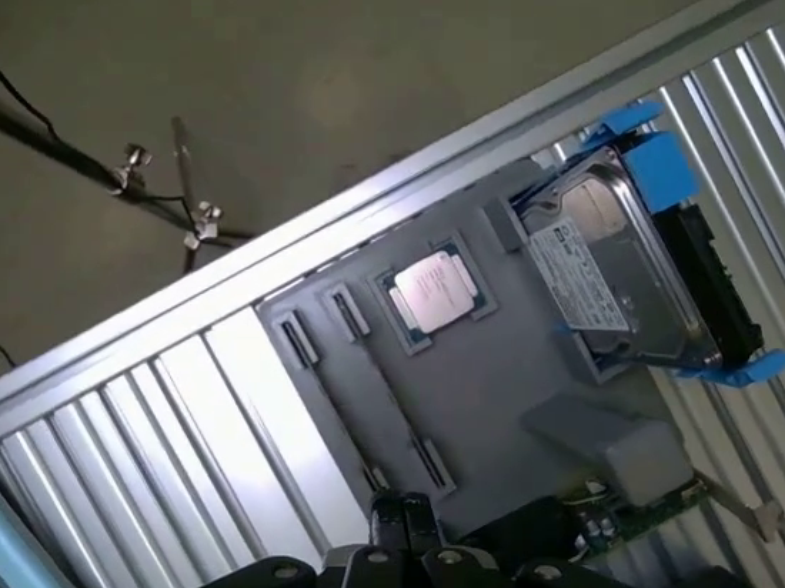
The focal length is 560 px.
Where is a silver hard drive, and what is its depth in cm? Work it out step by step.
Location: (600, 254)
Edges: (560, 176), (657, 364)
Size in pixels = sqrt((657 - 560)^2 + (364 - 176)^2) = 212 px
Physical size ≈ 9.9 cm
Depth = focal length * physical size / size in pixels = 560 * 9.9 / 212 = 26.2 cm
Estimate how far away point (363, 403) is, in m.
0.361
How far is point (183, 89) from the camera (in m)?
1.210
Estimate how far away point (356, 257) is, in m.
0.360
